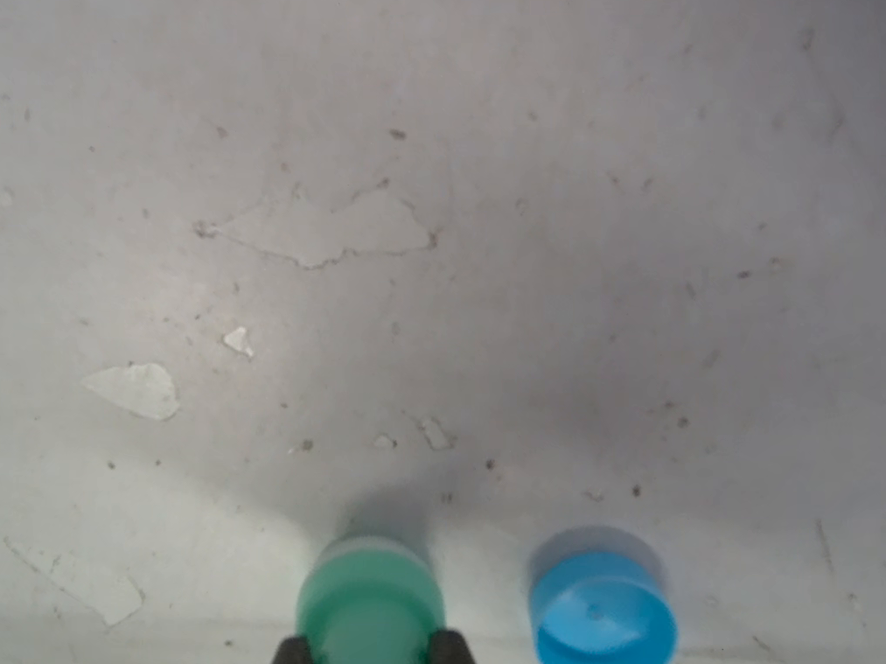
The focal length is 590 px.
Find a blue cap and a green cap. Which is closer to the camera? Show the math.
Blue cap: pixel (601, 618), depth ~ 11.5 cm
Green cap: pixel (368, 608), depth ~ 9.3 cm
Depths: 9.3 < 11.5
Closer to the camera: green cap
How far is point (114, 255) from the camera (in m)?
0.105
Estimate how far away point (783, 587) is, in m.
0.114
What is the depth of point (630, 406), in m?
0.106
